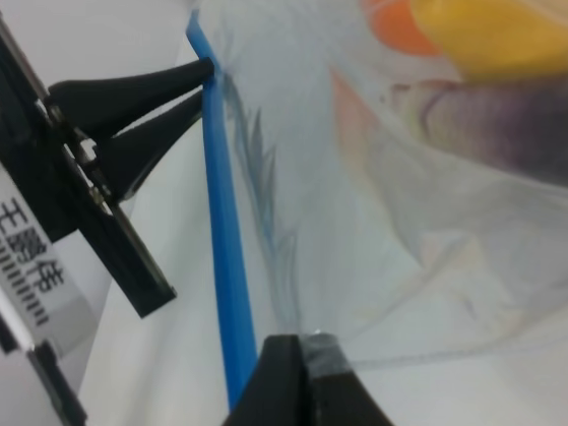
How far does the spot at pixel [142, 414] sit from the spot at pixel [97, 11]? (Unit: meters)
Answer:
0.459 meters or so.
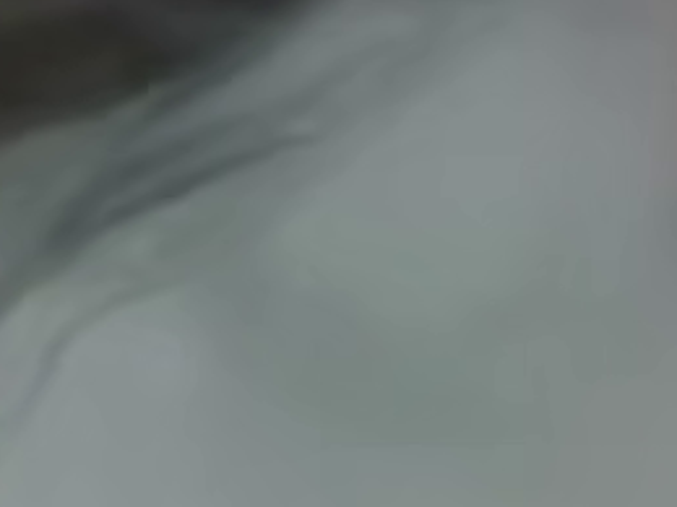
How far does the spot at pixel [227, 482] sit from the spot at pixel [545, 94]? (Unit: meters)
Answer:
0.068 meters or so.
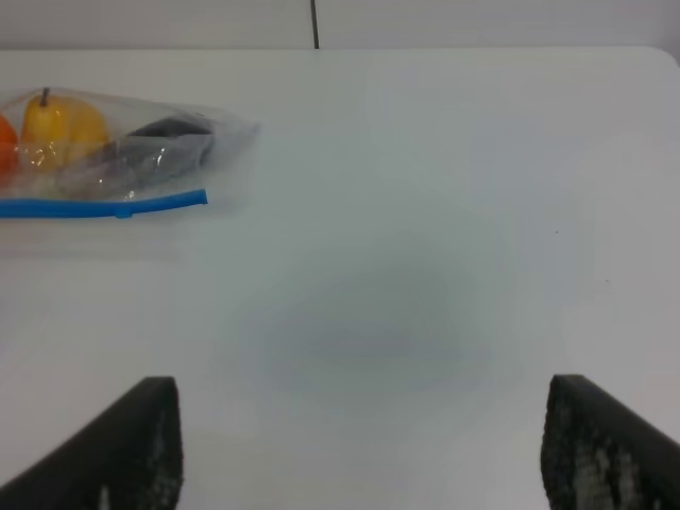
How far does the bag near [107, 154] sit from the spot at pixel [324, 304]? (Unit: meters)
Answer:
0.219 meters or so.
